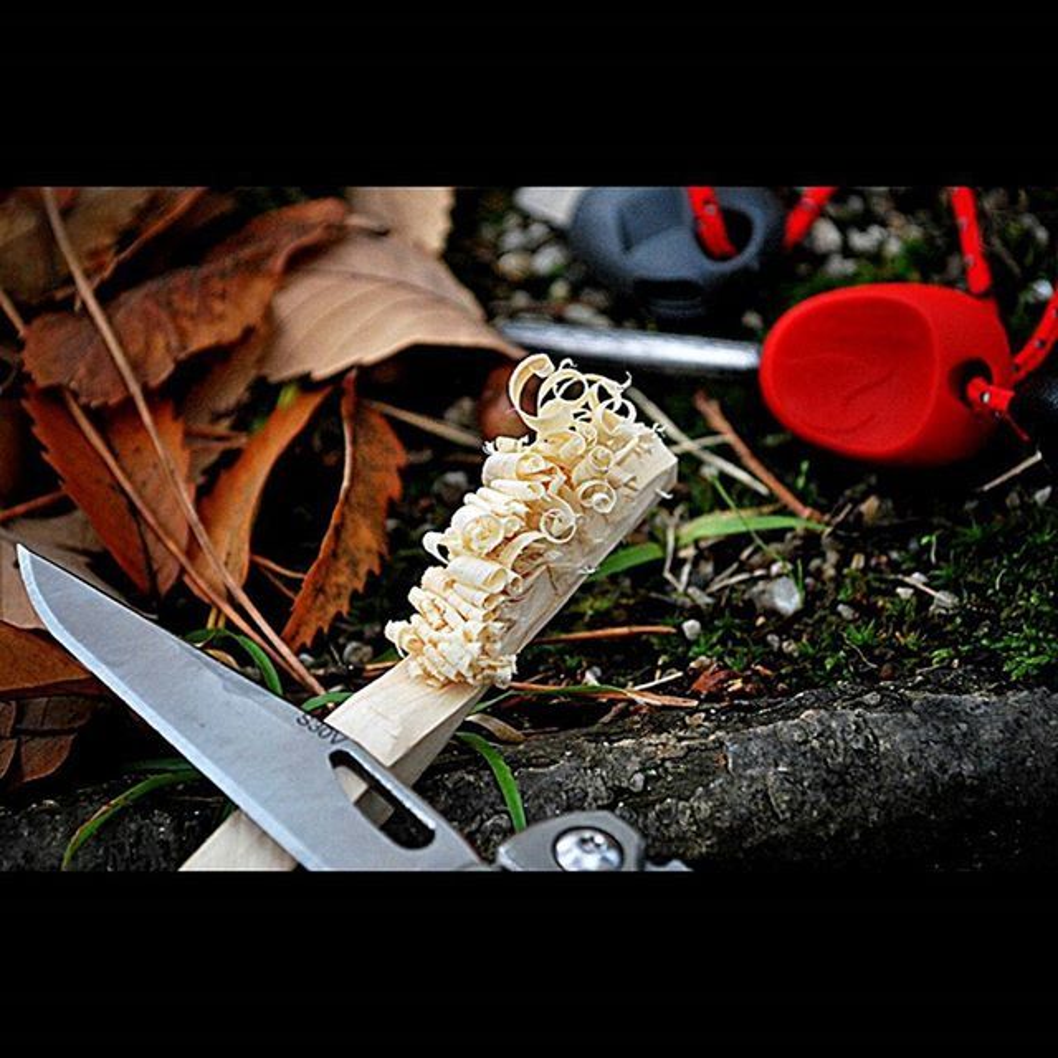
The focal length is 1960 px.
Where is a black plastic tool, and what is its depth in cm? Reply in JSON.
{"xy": [673, 247], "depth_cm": 34.8}
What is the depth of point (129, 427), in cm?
30.7
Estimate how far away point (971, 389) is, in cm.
30.9
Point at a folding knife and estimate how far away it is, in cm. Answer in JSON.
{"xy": [291, 749], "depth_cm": 24.7}
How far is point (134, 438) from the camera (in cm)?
30.6
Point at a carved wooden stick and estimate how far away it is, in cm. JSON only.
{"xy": [433, 710], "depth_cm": 25.8}
